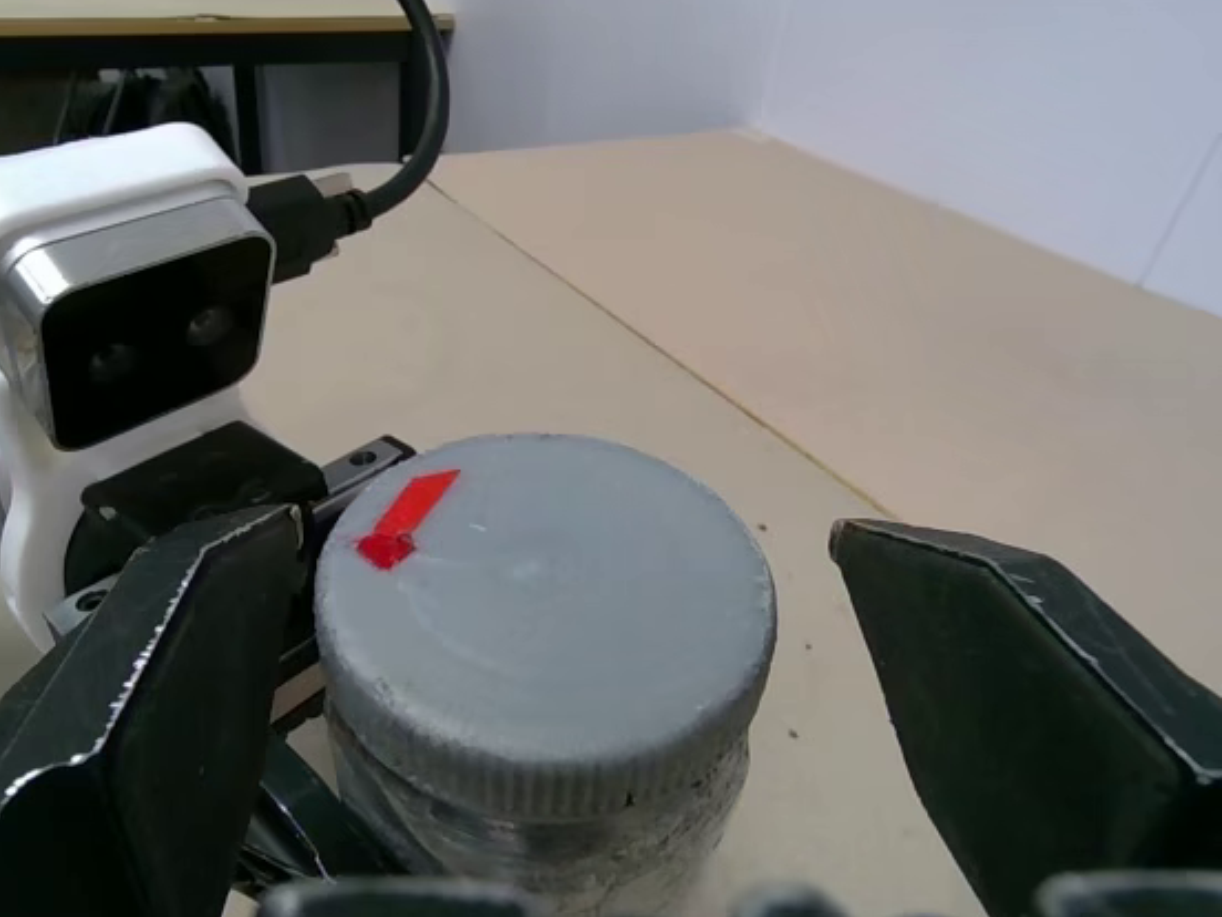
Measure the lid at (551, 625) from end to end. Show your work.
Physical size: about 4.8 cm
Endpoints: (317, 625), (773, 625)
Size in pixels = 773 - 317 = 456 px
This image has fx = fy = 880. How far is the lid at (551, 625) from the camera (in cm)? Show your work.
Distance = focal length * physical size / size in pixels = 880 * 4.8 / 456 = 9.3 cm
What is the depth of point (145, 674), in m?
0.06
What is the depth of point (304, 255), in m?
0.17
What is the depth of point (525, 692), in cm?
8.4
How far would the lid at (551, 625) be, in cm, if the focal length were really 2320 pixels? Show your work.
Distance = focal length * physical size / size in pixels = 2320 * 4.8 / 456 = 24.4 cm
